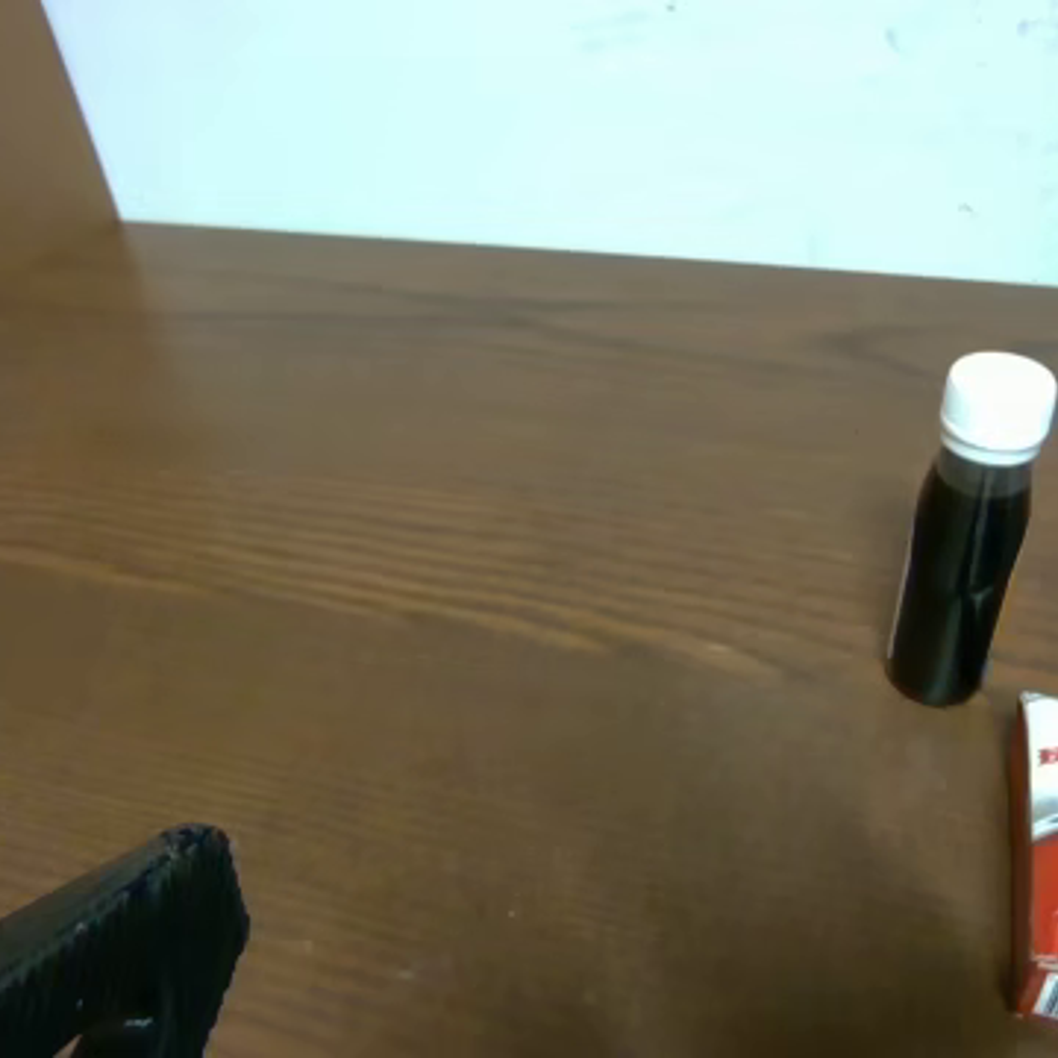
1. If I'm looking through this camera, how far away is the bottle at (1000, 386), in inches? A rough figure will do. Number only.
10
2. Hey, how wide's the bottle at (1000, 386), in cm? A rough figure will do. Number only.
3
